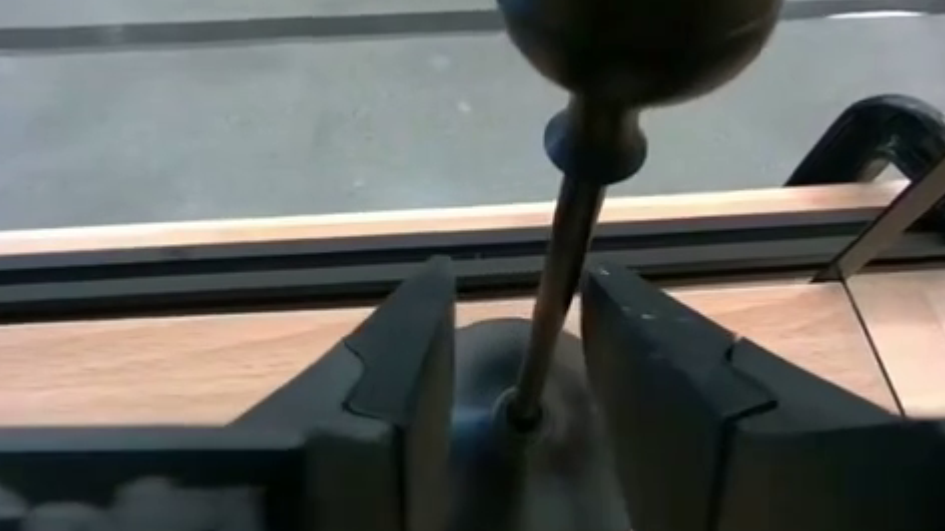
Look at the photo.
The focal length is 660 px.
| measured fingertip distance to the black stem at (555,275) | 11mm |
